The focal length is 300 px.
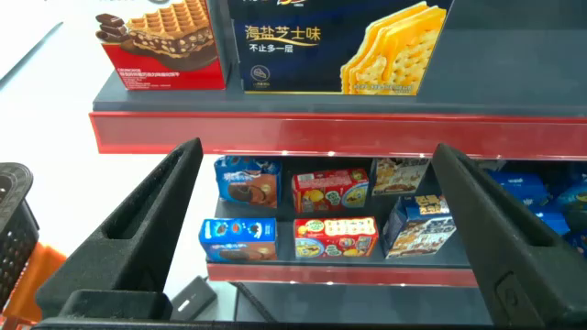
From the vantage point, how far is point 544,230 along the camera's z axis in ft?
0.27

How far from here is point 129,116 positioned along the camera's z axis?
0.25 m

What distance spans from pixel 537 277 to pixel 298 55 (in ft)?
0.65

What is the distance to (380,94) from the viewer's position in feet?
0.82

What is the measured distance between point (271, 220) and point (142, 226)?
0.42 meters

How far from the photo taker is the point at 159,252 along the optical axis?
0.09 m

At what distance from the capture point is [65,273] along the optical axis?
6.9cm

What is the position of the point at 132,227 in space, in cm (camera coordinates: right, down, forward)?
(-4.6, 1.7, 8.5)

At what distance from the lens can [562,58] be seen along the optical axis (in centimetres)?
25.7

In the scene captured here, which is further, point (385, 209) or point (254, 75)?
point (385, 209)

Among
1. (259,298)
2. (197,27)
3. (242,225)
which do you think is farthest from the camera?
(259,298)

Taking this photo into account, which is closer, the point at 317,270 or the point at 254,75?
the point at 254,75

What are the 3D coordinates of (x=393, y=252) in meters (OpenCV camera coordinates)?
(0.170, 0.149, 0.520)

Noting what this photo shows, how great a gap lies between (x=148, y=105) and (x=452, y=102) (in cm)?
24.4

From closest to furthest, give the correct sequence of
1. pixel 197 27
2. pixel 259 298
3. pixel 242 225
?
pixel 197 27 < pixel 242 225 < pixel 259 298

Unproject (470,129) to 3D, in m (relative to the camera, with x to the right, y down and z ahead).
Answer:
(0.142, -0.030, 0.243)

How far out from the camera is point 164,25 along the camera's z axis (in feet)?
0.70

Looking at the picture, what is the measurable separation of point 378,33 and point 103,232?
0.673 ft

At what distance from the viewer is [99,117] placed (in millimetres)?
248

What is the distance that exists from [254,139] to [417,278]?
1.469 feet

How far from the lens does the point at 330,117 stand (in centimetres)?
24.5

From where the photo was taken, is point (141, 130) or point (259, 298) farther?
point (259, 298)

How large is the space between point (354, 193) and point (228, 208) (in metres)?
0.25
